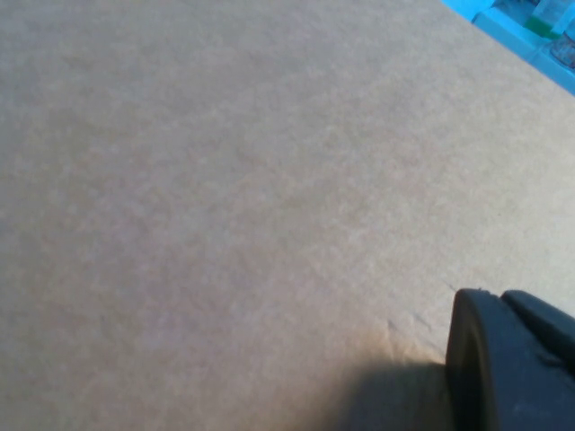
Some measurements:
- sensor-to-point (365, 405) distance: 117 mm.
- sensor-to-point (345, 368) distance: 120 mm.
- sensor-to-point (562, 338) distance: 94 mm.
- sensor-to-point (342, 408) distance: 115 mm.
- sensor-to-point (516, 416) distance: 72 mm.
- sensor-to-point (574, 261) distance: 164 mm.
- point (562, 338) distance from point (342, 408): 45 mm.
- lens-to-point (460, 298) distance: 114 mm.
